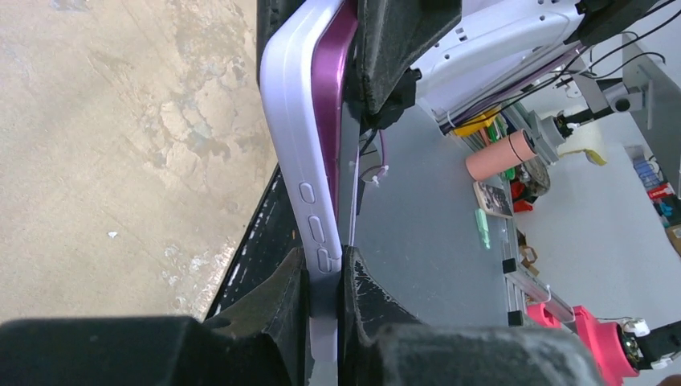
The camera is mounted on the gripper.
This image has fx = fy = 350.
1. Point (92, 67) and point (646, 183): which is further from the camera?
point (646, 183)
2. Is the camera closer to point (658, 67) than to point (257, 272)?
no
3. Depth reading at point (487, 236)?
approximately 683 millimetres
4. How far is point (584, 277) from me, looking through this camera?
approximately 2238 millimetres
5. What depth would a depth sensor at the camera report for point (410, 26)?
approximately 117 millimetres
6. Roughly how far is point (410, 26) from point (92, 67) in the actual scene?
approximately 322 millimetres
